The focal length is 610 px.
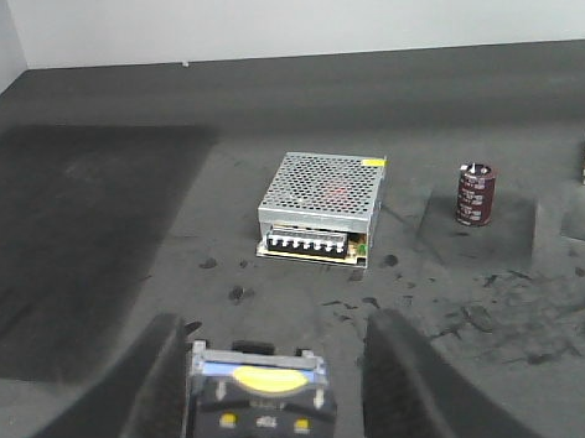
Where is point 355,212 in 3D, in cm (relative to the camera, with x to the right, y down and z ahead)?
(5.2, -0.6, 51.2)

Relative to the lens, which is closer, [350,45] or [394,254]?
[394,254]

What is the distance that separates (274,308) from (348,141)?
0.29 meters

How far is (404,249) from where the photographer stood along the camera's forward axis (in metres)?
0.53

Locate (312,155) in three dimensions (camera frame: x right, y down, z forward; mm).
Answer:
(20, -62, 597)

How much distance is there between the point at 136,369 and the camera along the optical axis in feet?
0.30

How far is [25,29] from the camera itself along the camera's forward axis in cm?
93.7

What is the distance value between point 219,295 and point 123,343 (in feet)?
0.27

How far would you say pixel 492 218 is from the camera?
0.56 metres

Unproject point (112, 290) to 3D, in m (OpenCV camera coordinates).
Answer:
(-0.148, 0.059, 0.504)

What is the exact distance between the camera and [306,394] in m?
0.11

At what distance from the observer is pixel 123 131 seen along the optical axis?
2.483 ft

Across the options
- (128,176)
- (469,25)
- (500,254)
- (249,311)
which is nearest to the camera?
(249,311)

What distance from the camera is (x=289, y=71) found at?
90.3 centimetres

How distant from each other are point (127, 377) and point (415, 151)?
2.023 ft

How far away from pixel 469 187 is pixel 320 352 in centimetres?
20.6

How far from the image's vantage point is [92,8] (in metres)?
0.92

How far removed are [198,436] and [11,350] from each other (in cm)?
40.5

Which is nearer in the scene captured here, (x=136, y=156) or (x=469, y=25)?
(x=136, y=156)

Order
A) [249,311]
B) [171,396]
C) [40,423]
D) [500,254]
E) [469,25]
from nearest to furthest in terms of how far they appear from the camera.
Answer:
1. [171,396]
2. [40,423]
3. [249,311]
4. [500,254]
5. [469,25]

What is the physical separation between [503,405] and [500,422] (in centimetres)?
34.3

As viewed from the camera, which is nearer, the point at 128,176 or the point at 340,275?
the point at 340,275

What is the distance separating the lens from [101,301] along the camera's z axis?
1.617 feet
